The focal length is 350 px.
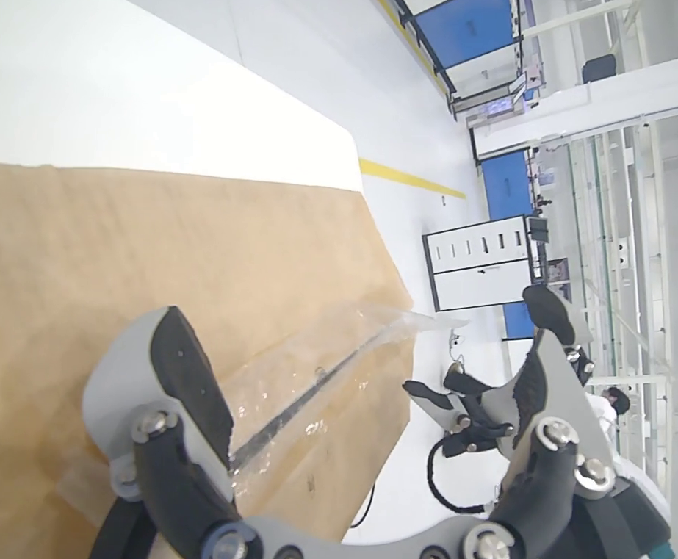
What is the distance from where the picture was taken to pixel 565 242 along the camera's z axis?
20.941 ft

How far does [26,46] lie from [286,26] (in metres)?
1.812

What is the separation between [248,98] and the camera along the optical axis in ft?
1.527

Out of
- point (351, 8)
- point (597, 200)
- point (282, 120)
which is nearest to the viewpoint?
point (282, 120)

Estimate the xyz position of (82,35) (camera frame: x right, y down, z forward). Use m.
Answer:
(-0.207, -0.196, 0.297)

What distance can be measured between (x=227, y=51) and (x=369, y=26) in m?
1.740

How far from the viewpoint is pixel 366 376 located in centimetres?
27.1

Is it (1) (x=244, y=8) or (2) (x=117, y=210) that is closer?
(2) (x=117, y=210)

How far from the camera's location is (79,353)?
0.117m

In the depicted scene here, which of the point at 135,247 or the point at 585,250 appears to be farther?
the point at 585,250

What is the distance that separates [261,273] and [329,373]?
7.3 cm

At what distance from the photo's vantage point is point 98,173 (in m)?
0.135

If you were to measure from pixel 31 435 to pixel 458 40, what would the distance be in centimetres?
480.2

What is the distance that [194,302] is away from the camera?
158mm

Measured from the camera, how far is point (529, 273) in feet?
9.024

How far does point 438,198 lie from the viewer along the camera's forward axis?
3.844 meters

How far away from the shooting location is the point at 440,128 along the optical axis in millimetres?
4269

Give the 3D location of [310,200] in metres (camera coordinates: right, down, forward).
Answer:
(-0.020, -0.056, 0.260)

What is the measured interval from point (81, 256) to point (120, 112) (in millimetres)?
251

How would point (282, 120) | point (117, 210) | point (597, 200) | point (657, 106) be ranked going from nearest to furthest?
point (117, 210) < point (282, 120) < point (657, 106) < point (597, 200)

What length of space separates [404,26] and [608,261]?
5.317 meters

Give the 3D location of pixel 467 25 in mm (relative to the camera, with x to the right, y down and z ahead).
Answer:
(1286, -2562, 3594)
